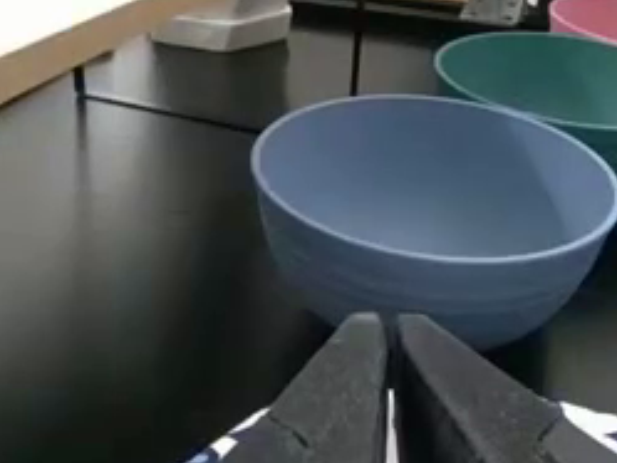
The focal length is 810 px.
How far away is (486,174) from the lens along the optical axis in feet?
1.248

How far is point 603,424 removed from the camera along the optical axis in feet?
0.800

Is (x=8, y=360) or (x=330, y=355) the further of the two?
(x=8, y=360)

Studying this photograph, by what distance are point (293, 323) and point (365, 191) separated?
2.95 inches

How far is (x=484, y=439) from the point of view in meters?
0.070

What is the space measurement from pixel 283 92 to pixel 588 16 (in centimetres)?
23.0

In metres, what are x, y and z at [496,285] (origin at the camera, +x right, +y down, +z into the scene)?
(0.063, 0.018, 0.270)

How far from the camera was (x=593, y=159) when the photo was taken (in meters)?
0.339

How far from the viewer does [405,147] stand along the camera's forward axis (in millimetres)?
388

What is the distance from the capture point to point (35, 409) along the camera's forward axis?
11.82 inches

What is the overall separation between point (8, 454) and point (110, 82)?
353mm

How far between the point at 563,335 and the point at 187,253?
17.9cm

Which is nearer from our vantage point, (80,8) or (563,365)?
(80,8)

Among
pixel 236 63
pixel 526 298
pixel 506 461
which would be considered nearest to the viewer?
pixel 506 461

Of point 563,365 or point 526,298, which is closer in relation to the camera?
point 526,298

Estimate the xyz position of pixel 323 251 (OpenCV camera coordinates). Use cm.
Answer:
(0.5, 0.7, 28.1)

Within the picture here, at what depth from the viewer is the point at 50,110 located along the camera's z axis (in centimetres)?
53.0

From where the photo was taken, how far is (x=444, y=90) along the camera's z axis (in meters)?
0.419

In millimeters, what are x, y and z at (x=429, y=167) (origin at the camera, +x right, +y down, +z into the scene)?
(59, -31, 389)

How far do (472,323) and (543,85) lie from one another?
0.859ft

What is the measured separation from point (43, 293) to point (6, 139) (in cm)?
16.7

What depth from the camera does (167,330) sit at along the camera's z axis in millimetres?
343

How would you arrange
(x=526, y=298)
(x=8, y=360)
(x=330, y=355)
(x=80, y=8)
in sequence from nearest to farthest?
1. (x=330, y=355)
2. (x=80, y=8)
3. (x=526, y=298)
4. (x=8, y=360)
